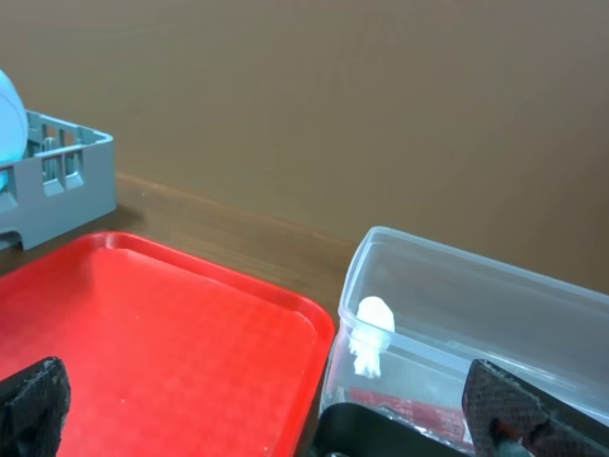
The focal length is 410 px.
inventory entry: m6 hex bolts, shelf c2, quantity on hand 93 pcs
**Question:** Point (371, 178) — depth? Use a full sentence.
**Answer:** Point (371, 178) has a depth from the camera of 59.5 cm.

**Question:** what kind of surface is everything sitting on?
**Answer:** it's a brown surface that looks like a wooden tabletop, with a plain brown backdrop behind it.

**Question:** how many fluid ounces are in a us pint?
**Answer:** 16 fluid ounces

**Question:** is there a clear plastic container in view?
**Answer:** yes, there is

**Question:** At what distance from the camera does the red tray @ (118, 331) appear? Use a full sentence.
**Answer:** The depth at the red tray @ (118, 331) is 34.7 cm.

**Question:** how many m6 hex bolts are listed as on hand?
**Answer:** 93 pcs

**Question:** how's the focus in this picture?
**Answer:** it's a bit soft overall, but the main objects are still easy to make out.

